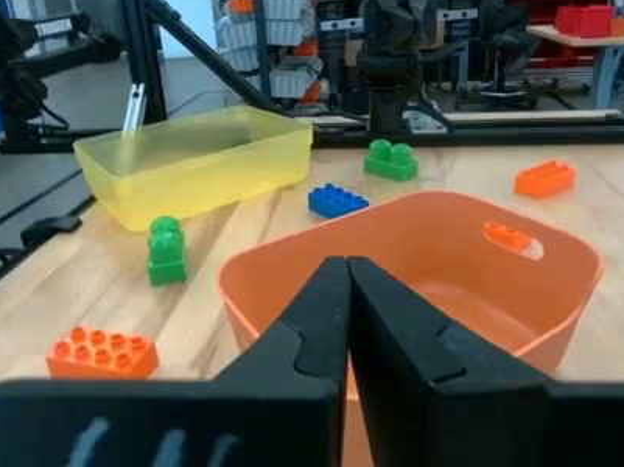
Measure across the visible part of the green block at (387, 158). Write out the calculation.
Real span: about 6.3 cm
Edges: (368, 154), (416, 166)
Apparent span = sqrt((416 - 368)^2 + (166 - 154)^2) = 49 px
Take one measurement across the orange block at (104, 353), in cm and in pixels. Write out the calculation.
Real span: about 6.6 cm
Edges: (52, 353), (154, 353)
Apparent span = 154 - 52 = 102 px
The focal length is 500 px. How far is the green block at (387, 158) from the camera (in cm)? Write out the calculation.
Depth = focal length * real span / apparent span = 500 * 6.3 / 49 = 64.3 cm
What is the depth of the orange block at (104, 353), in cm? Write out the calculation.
Depth = focal length * real span / apparent span = 500 * 6.6 / 102 = 32.4 cm
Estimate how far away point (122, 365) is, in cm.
31.5
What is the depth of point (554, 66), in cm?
339.4
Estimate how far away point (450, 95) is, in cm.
393.4
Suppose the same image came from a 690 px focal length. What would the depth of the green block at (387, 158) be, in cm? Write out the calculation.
Depth = focal length * real span / apparent span = 690 * 6.3 / 49 = 88.7 cm
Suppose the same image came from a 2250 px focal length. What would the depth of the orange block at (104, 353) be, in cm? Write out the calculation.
Depth = focal length * real span / apparent span = 2250 * 6.6 / 102 = 145.6 cm
